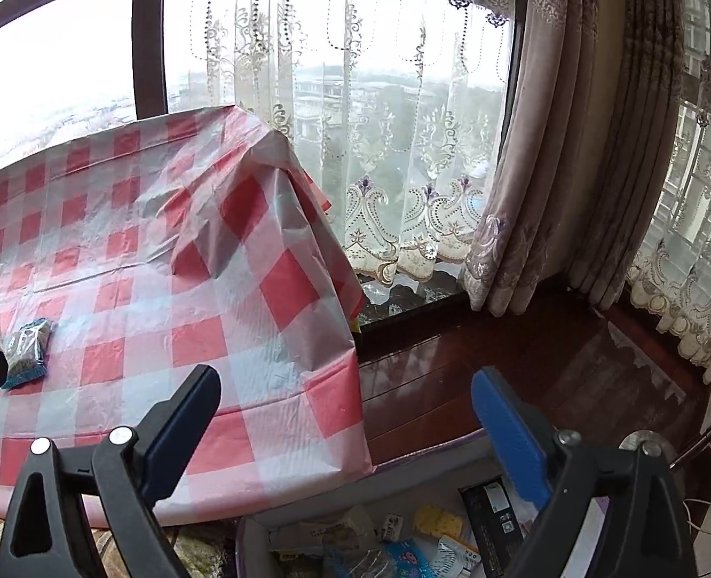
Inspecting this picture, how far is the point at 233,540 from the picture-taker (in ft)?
0.633

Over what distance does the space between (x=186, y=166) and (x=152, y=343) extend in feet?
1.009

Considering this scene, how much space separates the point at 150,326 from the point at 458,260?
3.614ft

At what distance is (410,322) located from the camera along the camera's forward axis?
1221 mm

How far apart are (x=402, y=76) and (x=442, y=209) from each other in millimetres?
468

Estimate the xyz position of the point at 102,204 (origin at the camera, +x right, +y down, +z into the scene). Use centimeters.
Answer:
(-43.0, -14.0, 42.4)

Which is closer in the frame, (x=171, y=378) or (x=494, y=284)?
(x=171, y=378)

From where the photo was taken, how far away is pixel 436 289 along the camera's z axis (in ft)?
3.998

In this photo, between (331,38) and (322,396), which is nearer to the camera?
(322,396)

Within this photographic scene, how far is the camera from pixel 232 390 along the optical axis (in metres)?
0.263

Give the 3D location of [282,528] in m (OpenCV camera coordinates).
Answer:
(-0.076, 0.260, 0.279)

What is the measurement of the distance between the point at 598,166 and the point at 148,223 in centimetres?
153.2

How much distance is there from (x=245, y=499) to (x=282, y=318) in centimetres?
16.5

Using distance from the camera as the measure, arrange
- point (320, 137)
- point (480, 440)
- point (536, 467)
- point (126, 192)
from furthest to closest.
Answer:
point (320, 137) → point (126, 192) → point (480, 440) → point (536, 467)

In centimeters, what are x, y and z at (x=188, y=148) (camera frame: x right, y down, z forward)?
(-28.7, -24.0, 47.6)

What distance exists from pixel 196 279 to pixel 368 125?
2.070 feet

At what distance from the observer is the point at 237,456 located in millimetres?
217

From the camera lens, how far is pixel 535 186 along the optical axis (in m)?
0.828

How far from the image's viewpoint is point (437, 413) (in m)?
0.978

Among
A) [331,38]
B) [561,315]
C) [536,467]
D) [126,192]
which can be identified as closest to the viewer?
[536,467]

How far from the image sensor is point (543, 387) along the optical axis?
1.075 m

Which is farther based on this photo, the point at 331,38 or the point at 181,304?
the point at 331,38

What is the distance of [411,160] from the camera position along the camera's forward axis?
0.900 metres
